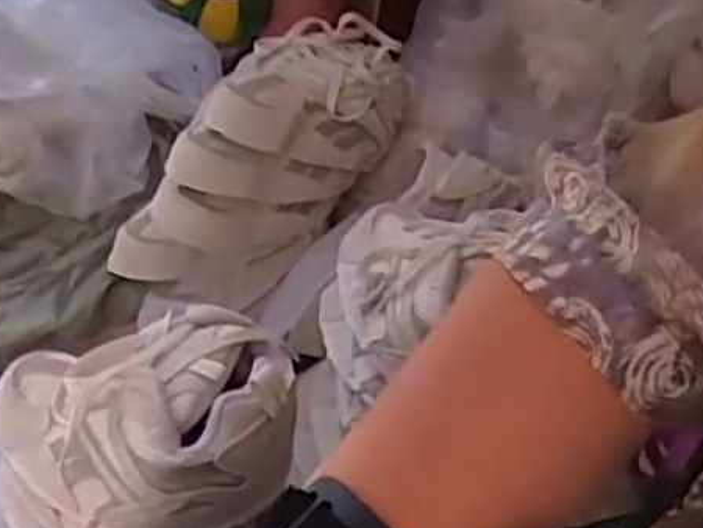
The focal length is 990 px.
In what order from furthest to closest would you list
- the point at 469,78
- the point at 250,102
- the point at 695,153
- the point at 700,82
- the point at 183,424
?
the point at 469,78, the point at 700,82, the point at 250,102, the point at 183,424, the point at 695,153

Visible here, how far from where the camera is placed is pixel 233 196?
0.83 meters

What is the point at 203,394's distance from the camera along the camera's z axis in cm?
55.2

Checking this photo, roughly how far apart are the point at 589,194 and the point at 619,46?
26.87 inches

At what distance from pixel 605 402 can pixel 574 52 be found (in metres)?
0.68

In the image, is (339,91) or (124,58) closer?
(339,91)

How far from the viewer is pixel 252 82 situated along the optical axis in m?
0.85

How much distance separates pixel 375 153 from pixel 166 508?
496 mm

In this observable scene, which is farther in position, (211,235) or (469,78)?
(469,78)

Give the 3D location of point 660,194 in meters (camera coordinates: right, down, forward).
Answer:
(0.091, -0.021, 0.294)

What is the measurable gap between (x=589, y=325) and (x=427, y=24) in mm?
913

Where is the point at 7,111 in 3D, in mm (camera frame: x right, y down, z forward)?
(-352, -156, 1010)

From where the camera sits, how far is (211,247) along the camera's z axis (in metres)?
0.86

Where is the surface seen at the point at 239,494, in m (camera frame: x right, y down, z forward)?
(-0.062, 0.127, 0.549)

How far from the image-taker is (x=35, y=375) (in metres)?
0.64

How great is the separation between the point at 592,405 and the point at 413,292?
0.950ft

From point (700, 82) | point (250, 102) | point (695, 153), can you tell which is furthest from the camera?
point (700, 82)

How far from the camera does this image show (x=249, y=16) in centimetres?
121.6

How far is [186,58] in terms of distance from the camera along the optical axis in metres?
1.10

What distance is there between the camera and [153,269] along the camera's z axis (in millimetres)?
875

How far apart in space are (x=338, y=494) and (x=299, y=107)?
61.1 cm

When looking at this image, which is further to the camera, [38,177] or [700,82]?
[38,177]

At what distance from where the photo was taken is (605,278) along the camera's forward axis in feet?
0.98
